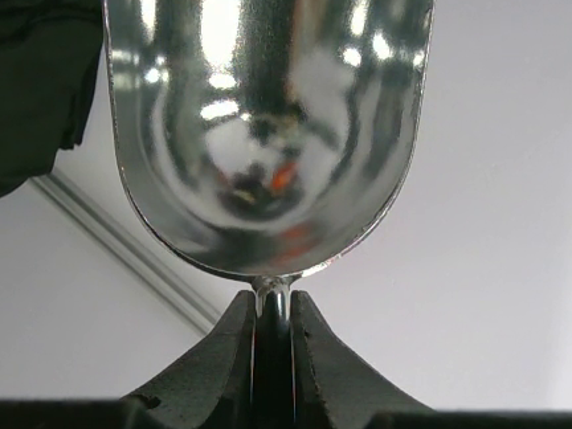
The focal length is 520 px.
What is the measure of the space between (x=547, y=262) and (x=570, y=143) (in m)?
0.111

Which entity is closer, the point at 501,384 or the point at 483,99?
the point at 483,99

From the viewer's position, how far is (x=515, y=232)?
0.445m

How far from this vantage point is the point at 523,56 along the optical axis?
14.85 inches

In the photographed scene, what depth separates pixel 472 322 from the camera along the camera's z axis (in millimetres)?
513

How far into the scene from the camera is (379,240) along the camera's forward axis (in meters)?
0.519

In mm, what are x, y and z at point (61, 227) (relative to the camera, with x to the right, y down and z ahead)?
(-296, 17, 684)

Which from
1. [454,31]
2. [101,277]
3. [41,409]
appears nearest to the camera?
[41,409]

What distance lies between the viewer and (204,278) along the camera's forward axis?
2.262 feet

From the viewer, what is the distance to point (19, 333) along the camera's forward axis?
1.920ft

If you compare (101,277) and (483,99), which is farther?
(101,277)

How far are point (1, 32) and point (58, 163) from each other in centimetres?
29.3

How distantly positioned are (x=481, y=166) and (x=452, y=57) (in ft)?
0.306

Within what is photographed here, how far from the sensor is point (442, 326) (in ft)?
1.753

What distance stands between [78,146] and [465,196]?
473mm

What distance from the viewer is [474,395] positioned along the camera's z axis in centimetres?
56.0

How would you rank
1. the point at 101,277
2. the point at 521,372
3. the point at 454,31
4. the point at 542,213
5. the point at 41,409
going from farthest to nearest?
the point at 101,277, the point at 521,372, the point at 542,213, the point at 454,31, the point at 41,409

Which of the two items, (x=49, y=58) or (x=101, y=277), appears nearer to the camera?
(x=49, y=58)

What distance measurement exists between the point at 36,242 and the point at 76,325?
12.0 cm

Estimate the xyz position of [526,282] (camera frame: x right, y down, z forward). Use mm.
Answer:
(217, 62, 464)

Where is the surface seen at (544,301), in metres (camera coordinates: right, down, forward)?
(0.235, 0.079, 0.464)

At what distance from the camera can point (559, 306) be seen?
0.460 m

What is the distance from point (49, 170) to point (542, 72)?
54.5 centimetres
